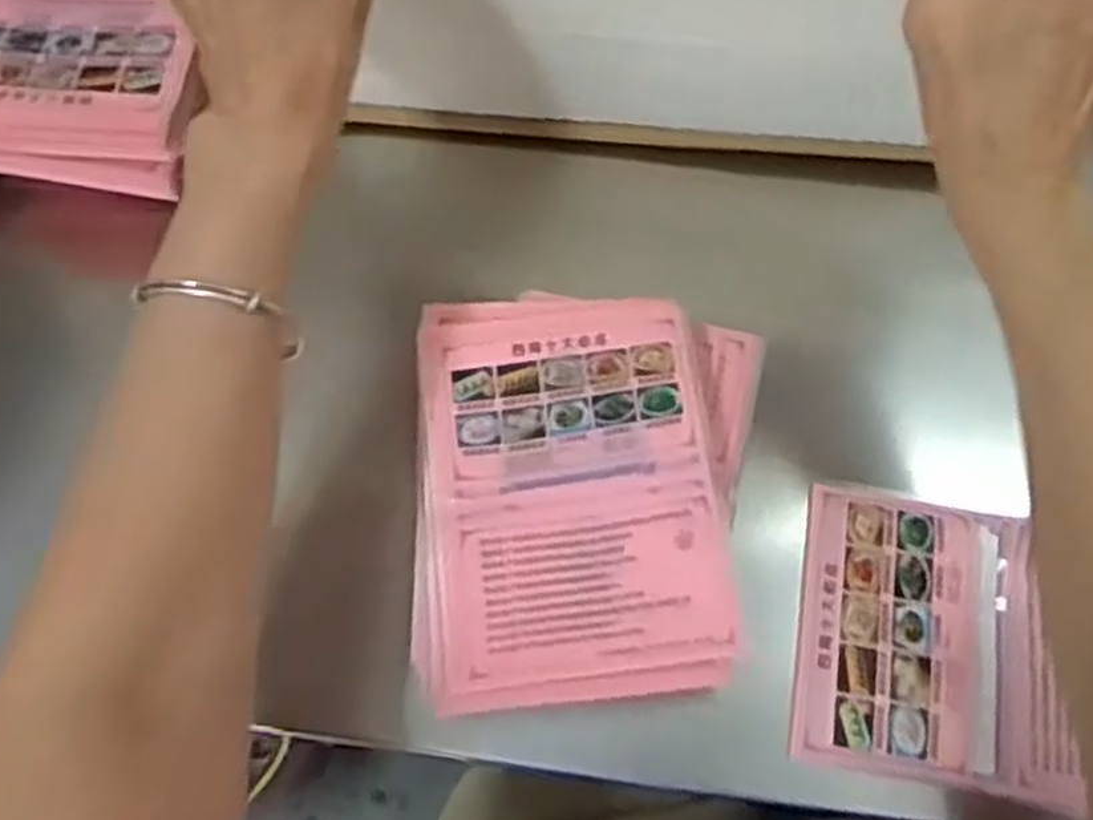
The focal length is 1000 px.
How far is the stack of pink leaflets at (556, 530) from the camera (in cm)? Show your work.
Edge pixels: (576, 299), (576, 703)
Actual size ~ 18.6 cm
Apparent size = 703 - 299 = 404 px
Distance = focal length * actual size / apparent size = 1000 * 18.6 / 404 = 46.0 cm
